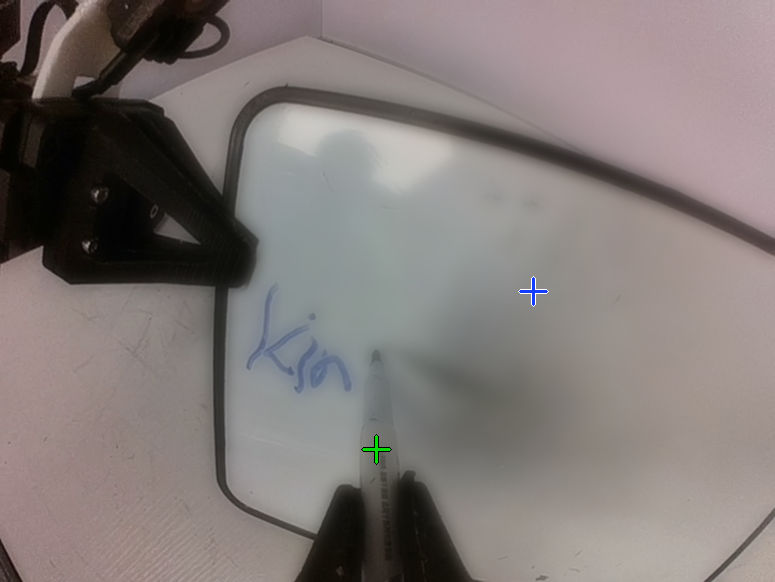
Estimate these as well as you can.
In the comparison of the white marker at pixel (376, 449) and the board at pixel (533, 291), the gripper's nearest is the white marker.
